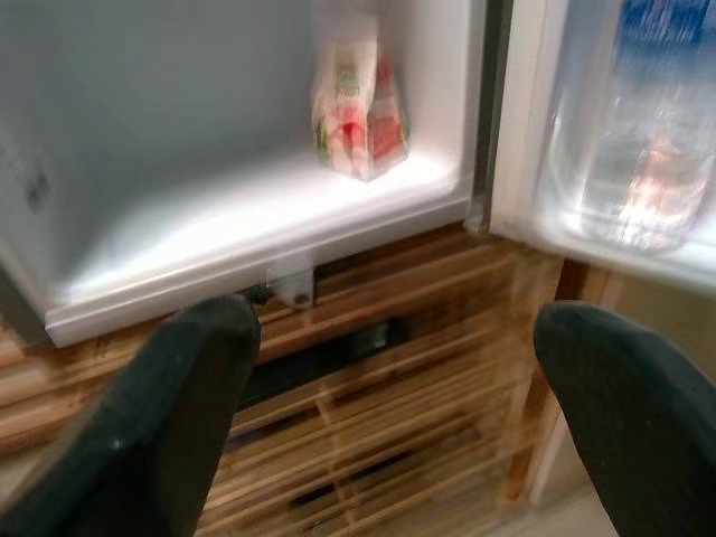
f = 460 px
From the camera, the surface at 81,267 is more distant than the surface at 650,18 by 0.13 m.
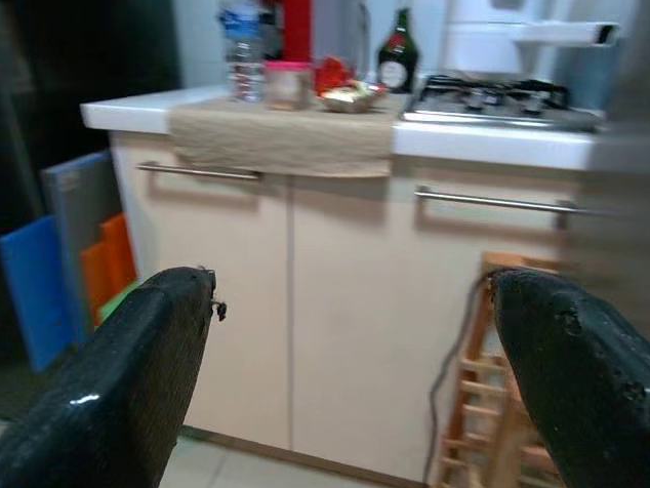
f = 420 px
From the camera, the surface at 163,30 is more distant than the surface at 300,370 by 0.28 m.
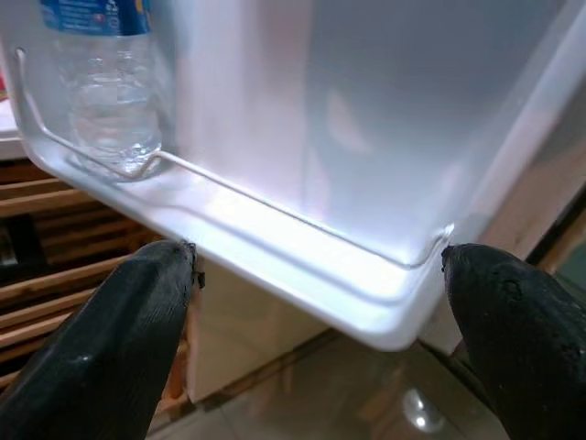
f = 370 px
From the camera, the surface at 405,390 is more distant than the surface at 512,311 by 0.85 m.
